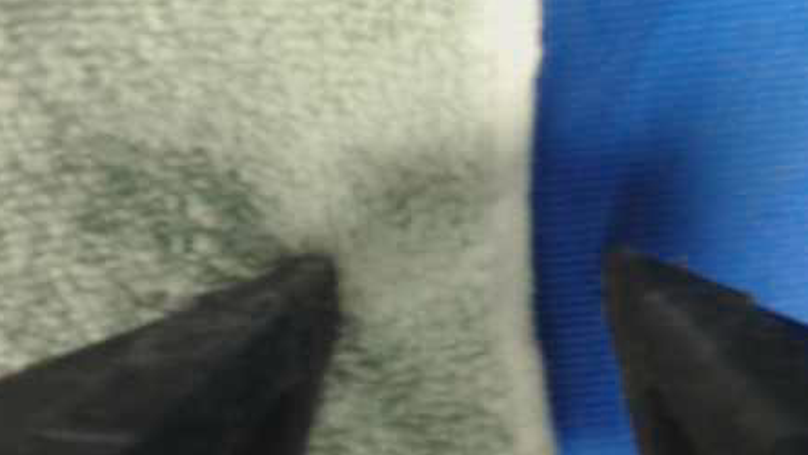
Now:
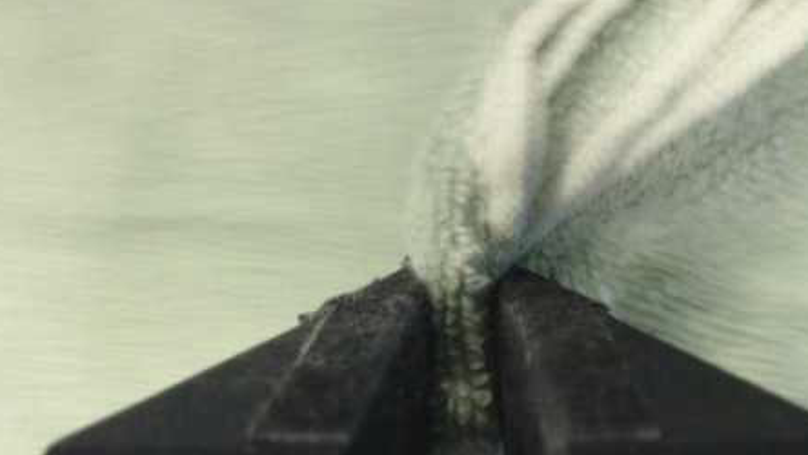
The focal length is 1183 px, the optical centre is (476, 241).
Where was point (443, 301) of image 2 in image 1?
moved
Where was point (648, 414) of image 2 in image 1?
on the gripper
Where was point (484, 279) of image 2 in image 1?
moved
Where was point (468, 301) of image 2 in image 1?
moved
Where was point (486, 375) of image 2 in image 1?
moved
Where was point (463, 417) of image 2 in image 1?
moved
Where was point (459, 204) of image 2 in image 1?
moved
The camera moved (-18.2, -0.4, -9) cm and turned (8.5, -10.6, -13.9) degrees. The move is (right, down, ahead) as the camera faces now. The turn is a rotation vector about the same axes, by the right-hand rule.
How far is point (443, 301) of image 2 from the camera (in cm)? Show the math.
Same point in image 1: it moved, so can't triangulate
Depth by eye ≈ 14.0 cm
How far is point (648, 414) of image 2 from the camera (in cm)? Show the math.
Same point in image 1: it moves with the camera, so can't triangulate
Depth by eye ≈ 9.6 cm
